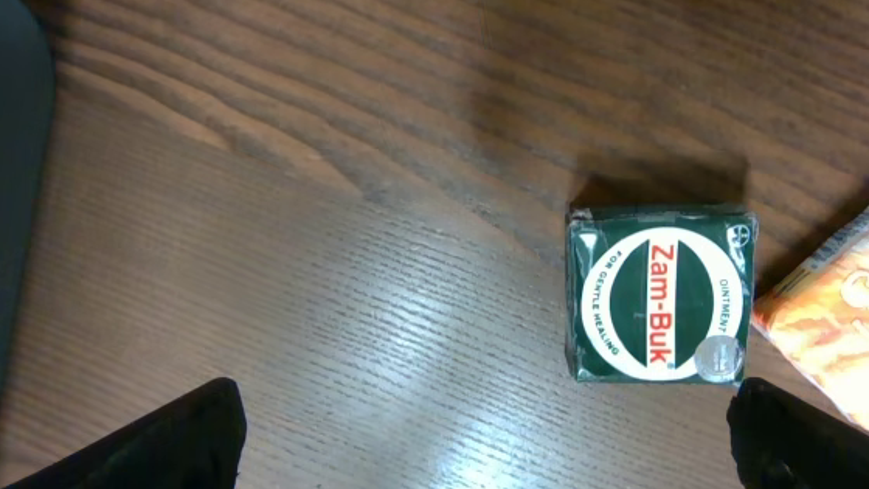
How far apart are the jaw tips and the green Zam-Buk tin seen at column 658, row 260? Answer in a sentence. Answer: Measured from the fingertips, the green Zam-Buk tin is 0.101 m away.
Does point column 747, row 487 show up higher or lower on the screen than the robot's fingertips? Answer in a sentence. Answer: In the camera image, point column 747, row 487 appears lower than the robot's fingertips.
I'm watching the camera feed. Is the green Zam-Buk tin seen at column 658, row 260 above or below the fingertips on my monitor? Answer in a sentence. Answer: The green Zam-Buk tin seen at column 658, row 260 appears above the fingertips in the shot.
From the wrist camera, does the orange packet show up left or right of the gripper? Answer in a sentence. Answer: In the photo, the orange packet is found to the right of the gripper.
